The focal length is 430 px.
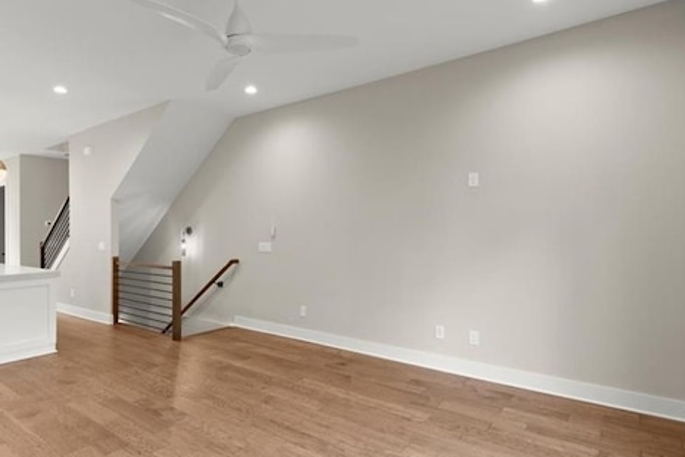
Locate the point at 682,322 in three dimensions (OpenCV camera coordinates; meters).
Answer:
(2.37, 0.67, 3.29)

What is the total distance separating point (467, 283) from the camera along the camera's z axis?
4.13 metres

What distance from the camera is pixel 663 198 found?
3.37m

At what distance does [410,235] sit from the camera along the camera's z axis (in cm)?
448

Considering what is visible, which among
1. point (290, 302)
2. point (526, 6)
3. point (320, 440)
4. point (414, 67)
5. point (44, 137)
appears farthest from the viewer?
point (44, 137)

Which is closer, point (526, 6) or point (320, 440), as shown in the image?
point (320, 440)

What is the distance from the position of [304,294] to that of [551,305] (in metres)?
2.67

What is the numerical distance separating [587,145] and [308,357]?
126 inches

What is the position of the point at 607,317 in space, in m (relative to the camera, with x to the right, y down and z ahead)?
(2.01, 0.69, 3.52)

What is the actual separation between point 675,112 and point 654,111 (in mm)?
116

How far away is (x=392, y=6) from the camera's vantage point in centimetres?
321

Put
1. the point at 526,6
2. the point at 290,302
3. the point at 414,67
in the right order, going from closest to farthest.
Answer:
the point at 526,6
the point at 414,67
the point at 290,302

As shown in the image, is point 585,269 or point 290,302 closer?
point 585,269

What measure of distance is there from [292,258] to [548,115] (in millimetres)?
3115

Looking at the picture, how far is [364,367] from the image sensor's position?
4.24 metres

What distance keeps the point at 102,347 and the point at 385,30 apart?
4.44 metres

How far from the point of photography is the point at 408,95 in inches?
178

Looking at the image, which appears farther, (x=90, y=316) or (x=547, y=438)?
(x=90, y=316)

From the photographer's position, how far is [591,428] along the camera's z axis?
308 centimetres

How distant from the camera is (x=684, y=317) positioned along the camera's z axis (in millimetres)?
3283

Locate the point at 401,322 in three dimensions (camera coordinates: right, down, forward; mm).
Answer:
(588, 982, 4508)

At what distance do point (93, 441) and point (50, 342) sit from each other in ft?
7.82

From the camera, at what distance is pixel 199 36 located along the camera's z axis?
11.4ft
